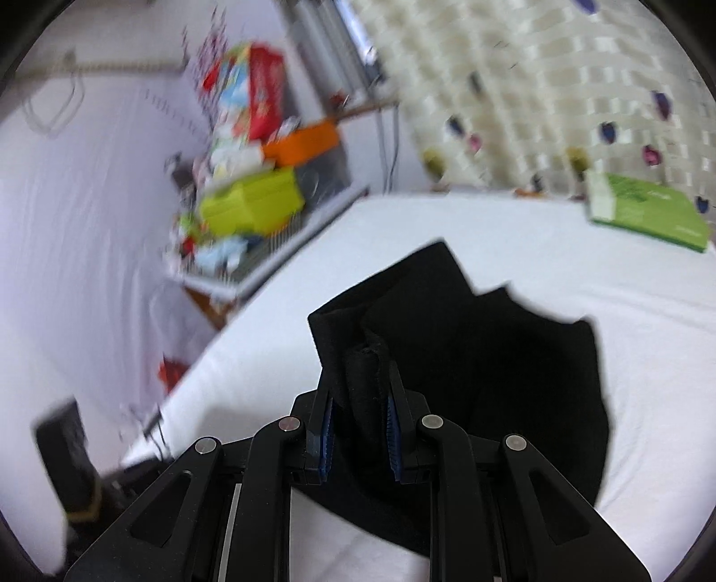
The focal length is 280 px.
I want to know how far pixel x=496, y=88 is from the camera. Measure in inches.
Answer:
12.7 in from the camera.
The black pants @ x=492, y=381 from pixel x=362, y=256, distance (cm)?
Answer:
Roughly 27.6 cm in a straight line.
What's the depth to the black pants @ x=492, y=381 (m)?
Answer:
Estimated at 0.183 m.
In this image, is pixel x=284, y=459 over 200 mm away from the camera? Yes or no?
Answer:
no
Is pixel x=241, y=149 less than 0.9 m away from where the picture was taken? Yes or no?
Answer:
yes
